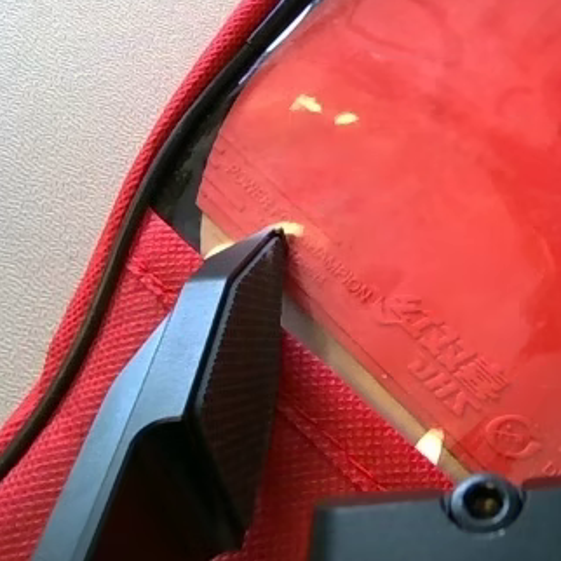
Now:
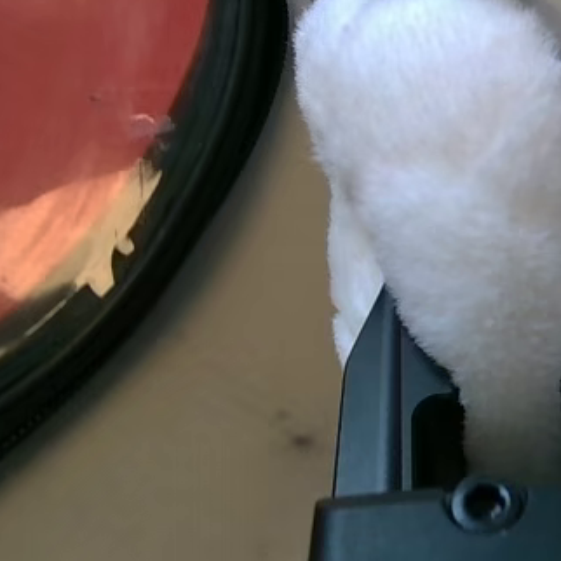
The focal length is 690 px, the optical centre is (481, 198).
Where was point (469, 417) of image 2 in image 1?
out of view
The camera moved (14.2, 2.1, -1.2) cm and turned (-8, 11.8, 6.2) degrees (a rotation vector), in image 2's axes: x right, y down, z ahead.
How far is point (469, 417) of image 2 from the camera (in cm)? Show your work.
Same point in image 1: out of view, so can't triangulate
Depth by eye ≈ 8.9 cm
